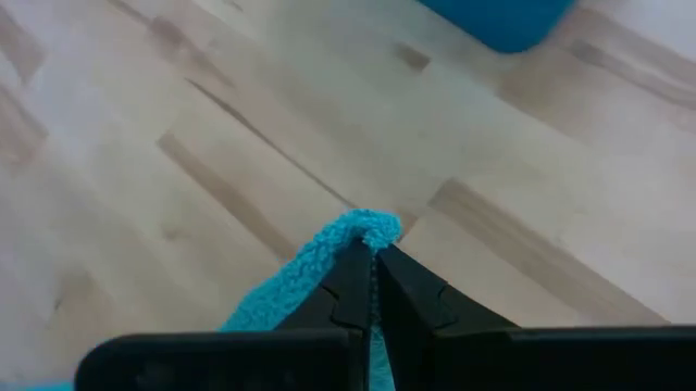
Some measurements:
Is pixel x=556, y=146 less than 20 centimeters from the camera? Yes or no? Yes.
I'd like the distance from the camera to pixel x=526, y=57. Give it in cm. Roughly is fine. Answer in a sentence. Its depth is about 17 centimeters.
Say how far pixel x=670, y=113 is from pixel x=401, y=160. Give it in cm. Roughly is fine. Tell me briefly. 12 centimeters
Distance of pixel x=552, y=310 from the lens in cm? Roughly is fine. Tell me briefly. Somewhere near 15 centimeters.
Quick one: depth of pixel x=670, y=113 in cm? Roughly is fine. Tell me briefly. Looks like 15 centimeters.
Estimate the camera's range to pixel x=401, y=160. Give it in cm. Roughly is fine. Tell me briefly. 18 centimeters.
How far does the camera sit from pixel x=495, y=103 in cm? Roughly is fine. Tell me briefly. 17 centimeters.
